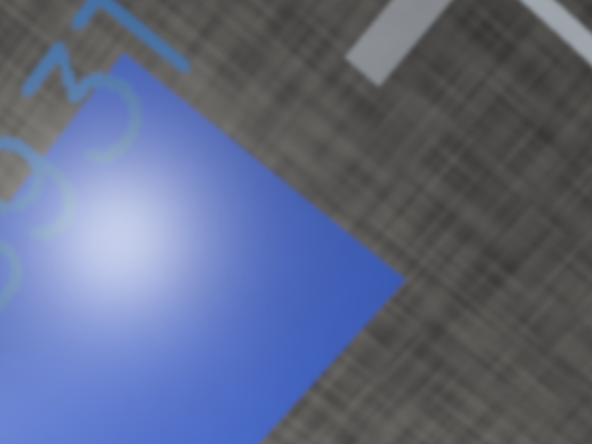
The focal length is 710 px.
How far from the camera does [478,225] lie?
123 millimetres

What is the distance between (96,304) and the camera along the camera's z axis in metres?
0.114

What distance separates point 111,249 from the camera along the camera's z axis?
0.112 meters

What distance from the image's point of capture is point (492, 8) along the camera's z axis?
4.51 inches

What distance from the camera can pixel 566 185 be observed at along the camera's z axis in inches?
4.87

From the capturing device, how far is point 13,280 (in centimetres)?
11.0

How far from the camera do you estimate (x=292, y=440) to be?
126 mm

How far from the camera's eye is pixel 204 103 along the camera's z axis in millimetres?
110

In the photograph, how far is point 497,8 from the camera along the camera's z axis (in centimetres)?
11.5
